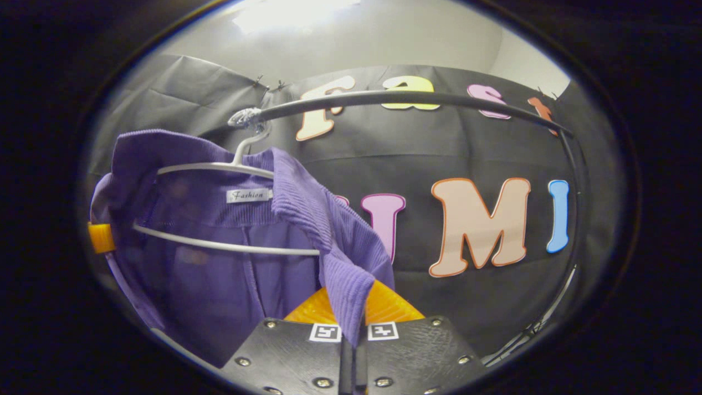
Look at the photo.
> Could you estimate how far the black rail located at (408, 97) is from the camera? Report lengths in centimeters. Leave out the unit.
15.4
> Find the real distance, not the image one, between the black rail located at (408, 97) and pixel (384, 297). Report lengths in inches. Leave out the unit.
8.2
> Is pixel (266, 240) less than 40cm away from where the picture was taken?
Yes.
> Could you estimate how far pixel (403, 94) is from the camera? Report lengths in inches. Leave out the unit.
6.1
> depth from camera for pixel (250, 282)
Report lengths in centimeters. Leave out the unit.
15.6
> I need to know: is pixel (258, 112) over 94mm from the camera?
Yes.
